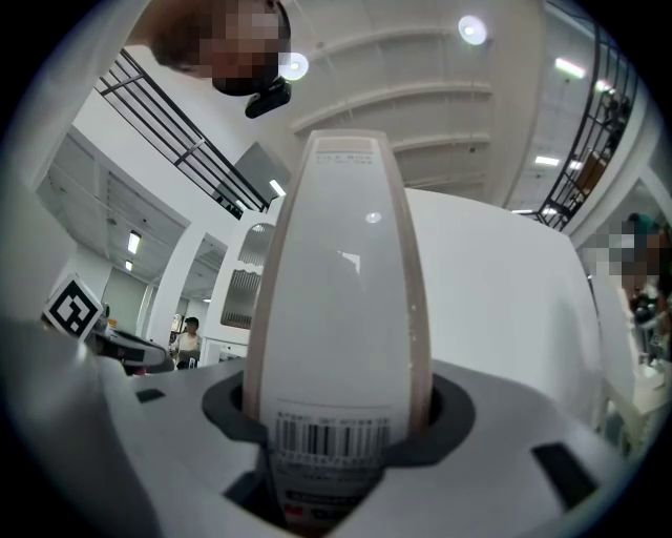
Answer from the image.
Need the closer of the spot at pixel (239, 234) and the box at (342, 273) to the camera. box at (342, 273)
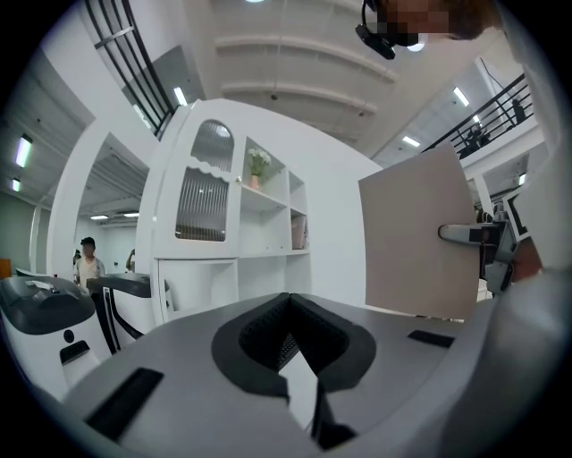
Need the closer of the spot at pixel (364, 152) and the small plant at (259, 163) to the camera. small plant at (259, 163)
